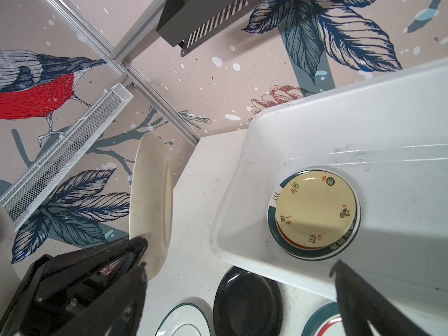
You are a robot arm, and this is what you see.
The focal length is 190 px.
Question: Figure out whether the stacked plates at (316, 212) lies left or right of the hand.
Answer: Right.

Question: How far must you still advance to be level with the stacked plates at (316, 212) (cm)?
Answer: Roughly 23 centimetres.

